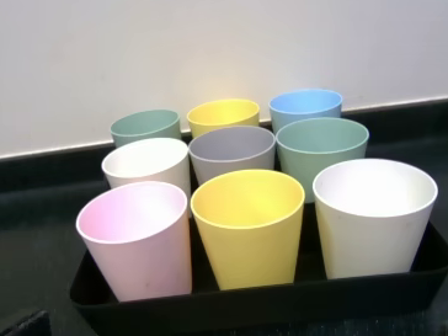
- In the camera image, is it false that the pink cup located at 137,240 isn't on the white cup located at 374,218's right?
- No
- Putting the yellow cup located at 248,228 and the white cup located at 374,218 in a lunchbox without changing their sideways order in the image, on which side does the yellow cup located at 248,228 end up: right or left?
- Left
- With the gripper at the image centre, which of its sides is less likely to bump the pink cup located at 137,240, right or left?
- Right
